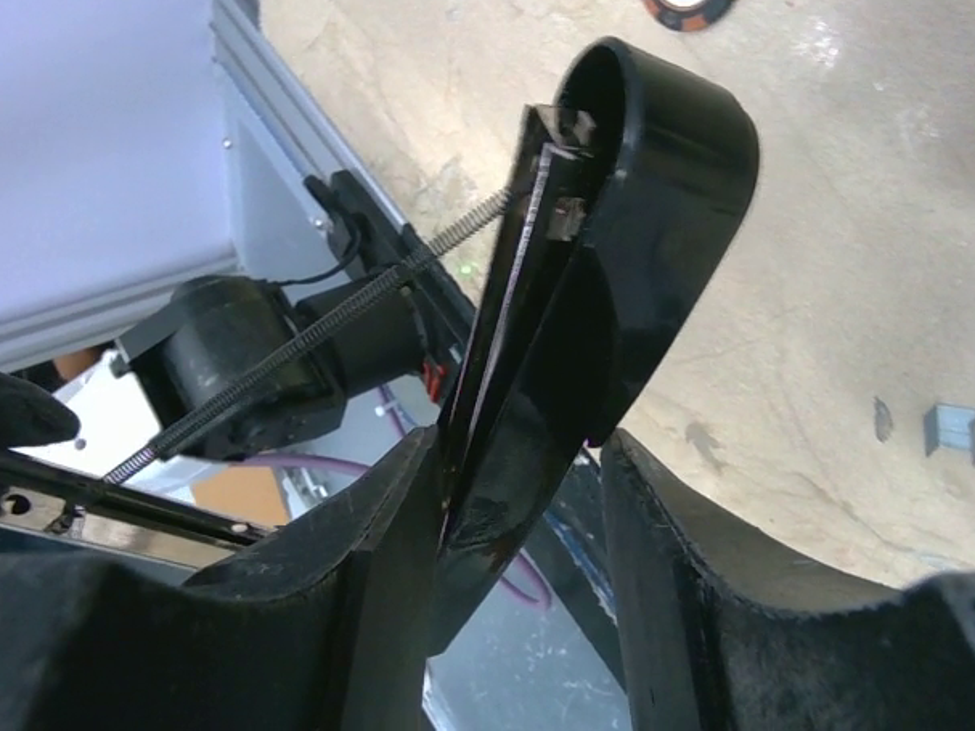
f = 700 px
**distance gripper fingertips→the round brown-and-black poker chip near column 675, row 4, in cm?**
15.5

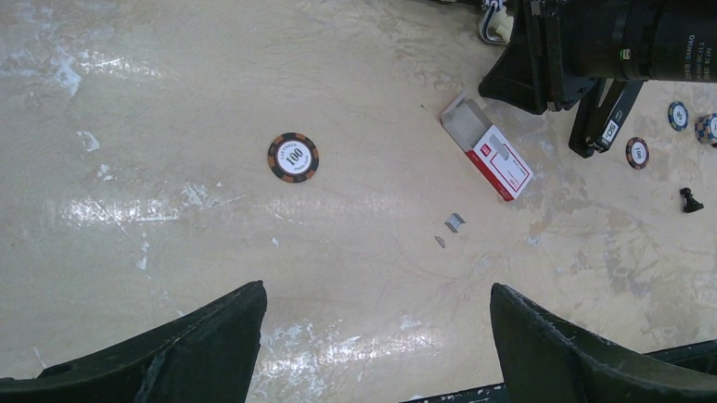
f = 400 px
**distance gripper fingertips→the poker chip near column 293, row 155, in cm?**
20.0

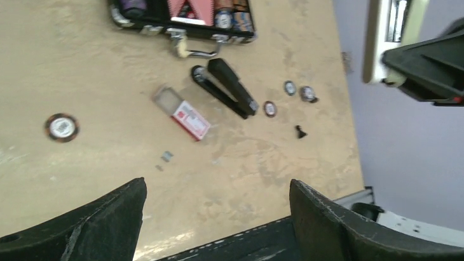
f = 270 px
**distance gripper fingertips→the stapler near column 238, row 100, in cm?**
39.3

